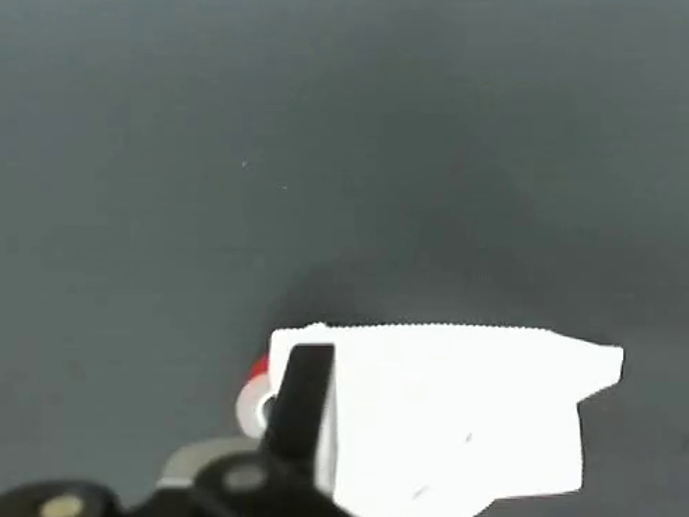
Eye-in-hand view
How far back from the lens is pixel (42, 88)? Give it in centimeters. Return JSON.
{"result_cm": 49.7}

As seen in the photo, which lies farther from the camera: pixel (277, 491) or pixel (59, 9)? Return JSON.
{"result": "pixel (59, 9)"}

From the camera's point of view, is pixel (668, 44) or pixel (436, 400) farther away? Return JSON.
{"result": "pixel (436, 400)"}

